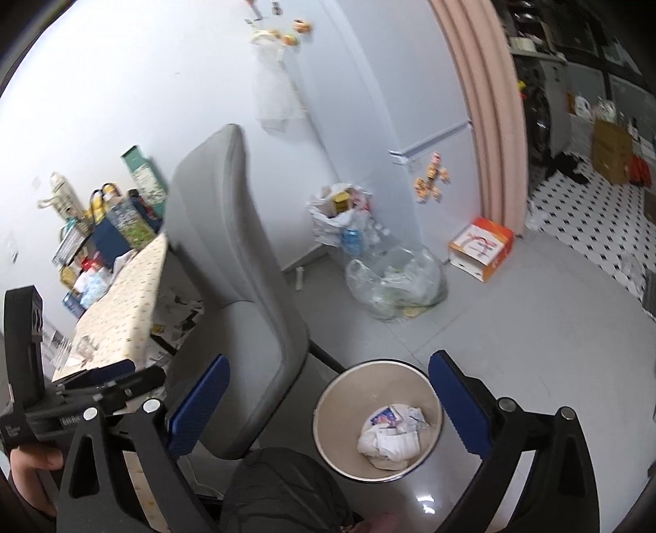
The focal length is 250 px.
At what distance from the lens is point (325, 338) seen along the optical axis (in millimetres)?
1072

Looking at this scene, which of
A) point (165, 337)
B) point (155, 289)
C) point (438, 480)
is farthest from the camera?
point (165, 337)

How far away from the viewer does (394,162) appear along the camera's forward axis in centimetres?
75.0

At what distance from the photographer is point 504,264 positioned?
0.931 metres

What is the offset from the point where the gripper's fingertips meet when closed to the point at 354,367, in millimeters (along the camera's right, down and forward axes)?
(52, 134, 349)

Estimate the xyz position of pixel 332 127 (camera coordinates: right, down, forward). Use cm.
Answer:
(1.7, -63.2, 89.6)

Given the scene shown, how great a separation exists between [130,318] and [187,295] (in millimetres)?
956

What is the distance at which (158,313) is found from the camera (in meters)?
1.120

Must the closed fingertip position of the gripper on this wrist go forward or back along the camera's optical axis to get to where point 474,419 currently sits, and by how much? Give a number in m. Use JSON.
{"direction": "back", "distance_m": 0.064}

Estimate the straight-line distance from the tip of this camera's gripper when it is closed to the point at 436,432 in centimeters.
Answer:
34.3

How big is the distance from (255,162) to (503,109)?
1.070 m

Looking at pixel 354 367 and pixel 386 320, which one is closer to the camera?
pixel 354 367

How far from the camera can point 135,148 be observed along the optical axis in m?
0.691

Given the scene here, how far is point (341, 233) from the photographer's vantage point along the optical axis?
1017mm

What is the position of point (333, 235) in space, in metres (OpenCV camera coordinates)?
(0.021, -0.196, 1.067)

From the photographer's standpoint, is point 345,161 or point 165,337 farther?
point 165,337

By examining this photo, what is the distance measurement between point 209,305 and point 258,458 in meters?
0.570

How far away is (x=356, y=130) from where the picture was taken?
0.790 metres

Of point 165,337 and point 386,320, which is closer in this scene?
point 386,320

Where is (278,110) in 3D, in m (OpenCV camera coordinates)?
(-0.220, -0.756, 0.910)

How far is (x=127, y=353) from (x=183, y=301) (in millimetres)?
1043

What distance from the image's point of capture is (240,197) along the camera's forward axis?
376mm

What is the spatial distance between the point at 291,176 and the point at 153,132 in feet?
2.335

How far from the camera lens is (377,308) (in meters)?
0.961

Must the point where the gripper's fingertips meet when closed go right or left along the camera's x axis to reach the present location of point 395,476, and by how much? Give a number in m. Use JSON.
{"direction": "right", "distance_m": 0.106}

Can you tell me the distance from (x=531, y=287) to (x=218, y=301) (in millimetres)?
1202

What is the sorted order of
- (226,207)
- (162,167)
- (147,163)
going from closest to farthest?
(226,207)
(147,163)
(162,167)
